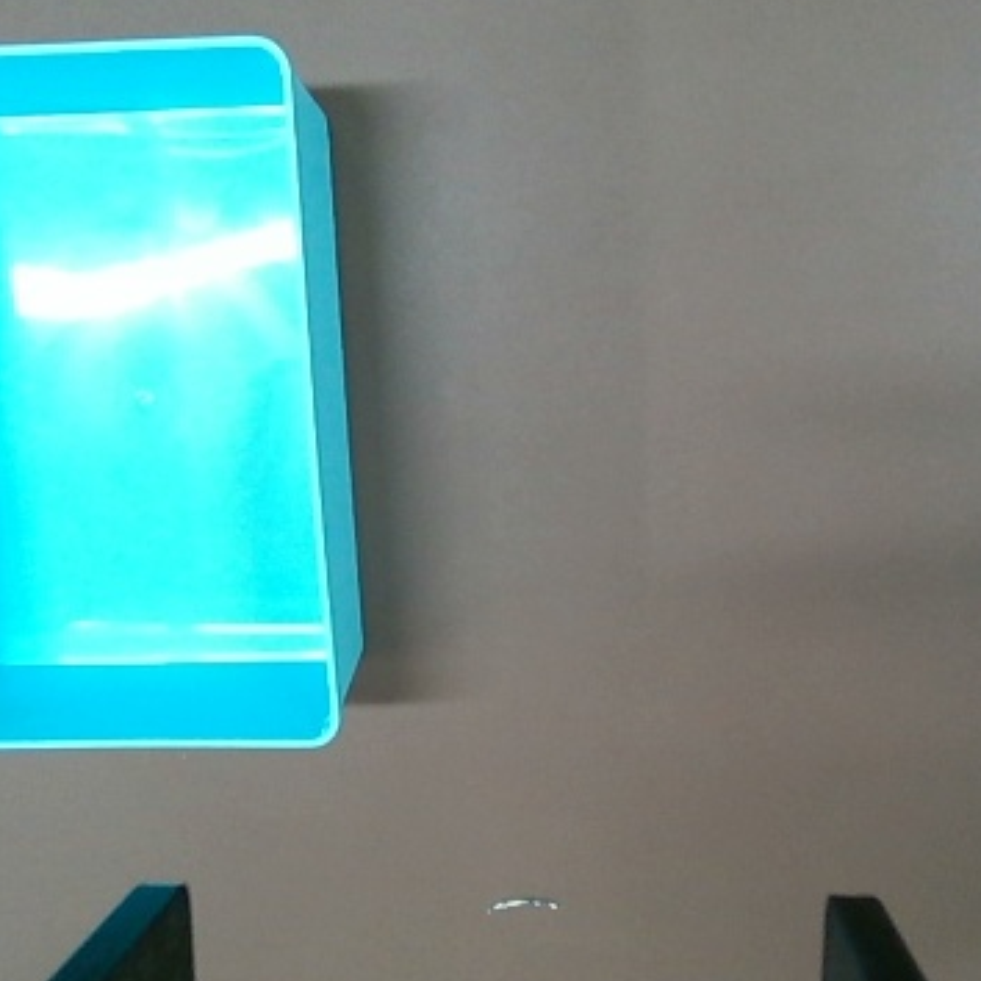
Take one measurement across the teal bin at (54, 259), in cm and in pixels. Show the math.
Physical size ~ 32.4 cm
Edge pixels: (29, 47), (77, 743)
Size in pixels = sqrt((77 - 29)**2 + (743 - 47)**2) = 698 px
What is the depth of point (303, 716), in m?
0.55
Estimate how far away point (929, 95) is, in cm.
54.4
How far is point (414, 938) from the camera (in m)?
0.66
